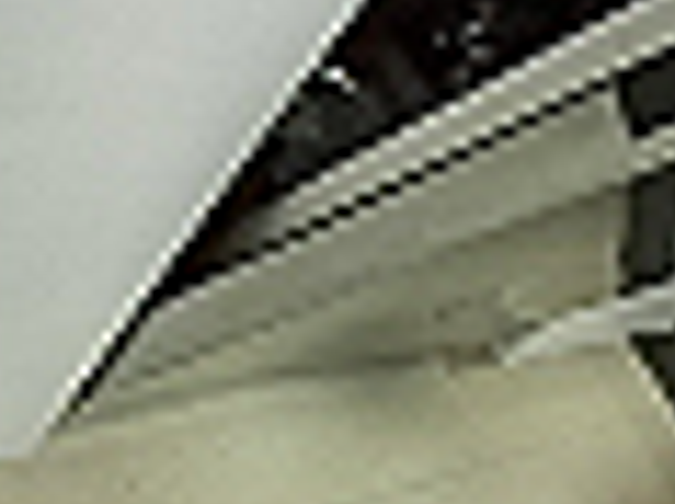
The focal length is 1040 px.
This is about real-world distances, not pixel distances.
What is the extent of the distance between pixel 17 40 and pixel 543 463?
3.456 feet

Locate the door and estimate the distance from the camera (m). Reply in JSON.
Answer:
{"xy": [634, 131], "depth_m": 0.484}

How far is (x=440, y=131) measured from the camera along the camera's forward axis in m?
0.611

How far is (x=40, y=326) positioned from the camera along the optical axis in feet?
2.351

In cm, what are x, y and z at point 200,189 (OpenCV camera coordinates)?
(-8.2, -3.8, 65.1)

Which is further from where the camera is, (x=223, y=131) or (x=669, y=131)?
(x=223, y=131)

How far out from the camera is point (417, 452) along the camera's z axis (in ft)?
4.118

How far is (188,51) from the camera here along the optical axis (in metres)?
0.537

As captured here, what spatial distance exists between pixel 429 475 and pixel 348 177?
2.138ft

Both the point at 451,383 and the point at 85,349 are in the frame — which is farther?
the point at 451,383

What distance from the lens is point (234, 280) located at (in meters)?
0.723

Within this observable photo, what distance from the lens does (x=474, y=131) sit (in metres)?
0.585

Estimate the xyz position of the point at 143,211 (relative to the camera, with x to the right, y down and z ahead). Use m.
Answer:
(-0.116, -0.023, 0.650)

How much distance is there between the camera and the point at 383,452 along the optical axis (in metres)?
1.224

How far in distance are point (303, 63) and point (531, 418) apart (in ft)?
3.136

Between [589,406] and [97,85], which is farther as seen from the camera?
[589,406]

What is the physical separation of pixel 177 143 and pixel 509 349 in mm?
783

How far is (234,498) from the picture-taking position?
42.12 inches
